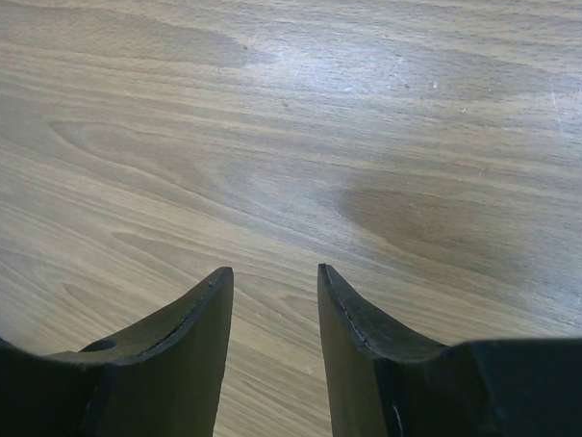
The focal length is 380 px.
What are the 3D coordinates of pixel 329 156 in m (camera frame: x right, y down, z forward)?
(0.019, -0.031, 0.189)

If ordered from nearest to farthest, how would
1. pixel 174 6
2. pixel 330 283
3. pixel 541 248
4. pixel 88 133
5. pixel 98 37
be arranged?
pixel 330 283 < pixel 541 248 < pixel 174 6 < pixel 98 37 < pixel 88 133

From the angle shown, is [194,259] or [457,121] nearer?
[457,121]

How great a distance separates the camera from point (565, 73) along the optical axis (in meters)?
0.141

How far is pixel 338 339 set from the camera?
87 millimetres

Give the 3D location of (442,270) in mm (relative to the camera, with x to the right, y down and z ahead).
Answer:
(71, 25, 178)

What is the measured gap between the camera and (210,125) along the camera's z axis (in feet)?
0.710

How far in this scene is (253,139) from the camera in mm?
206

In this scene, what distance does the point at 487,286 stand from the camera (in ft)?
0.559

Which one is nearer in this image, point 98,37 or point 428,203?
point 428,203

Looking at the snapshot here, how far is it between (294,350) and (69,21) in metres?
0.256

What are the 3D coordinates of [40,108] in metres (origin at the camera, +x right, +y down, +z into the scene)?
(-0.187, -0.082, 0.280)

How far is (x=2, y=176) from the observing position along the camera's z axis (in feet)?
1.068

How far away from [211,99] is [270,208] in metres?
0.069

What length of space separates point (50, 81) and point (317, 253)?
22.8cm

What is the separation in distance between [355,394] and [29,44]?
1.061 feet

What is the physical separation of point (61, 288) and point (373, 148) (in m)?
0.296

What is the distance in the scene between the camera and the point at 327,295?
0.110 m

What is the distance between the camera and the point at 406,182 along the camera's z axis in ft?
0.577

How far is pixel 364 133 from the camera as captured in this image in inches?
7.05

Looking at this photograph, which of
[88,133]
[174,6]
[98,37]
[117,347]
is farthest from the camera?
[88,133]

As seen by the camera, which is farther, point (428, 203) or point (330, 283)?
point (428, 203)

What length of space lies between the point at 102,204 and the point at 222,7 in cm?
16.2
